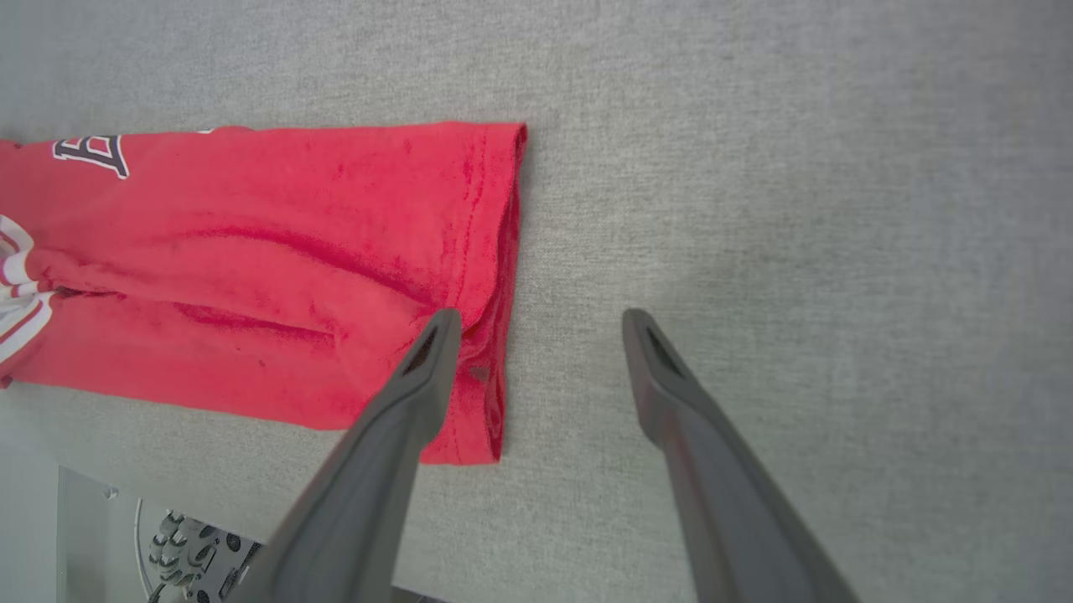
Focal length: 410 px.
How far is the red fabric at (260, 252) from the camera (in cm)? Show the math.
Actual size: about 13.5 cm
Endpoints: (258, 416), (262, 130)
Size in pixels = sqrt((262 - 258)^2 + (416 - 130)^2) = 286 px
Distance = focal length * actual size / size in pixels = 410 * 13.5 / 286 = 19.4 cm
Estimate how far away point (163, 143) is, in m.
0.20
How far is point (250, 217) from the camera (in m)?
0.19
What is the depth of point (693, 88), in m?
0.14
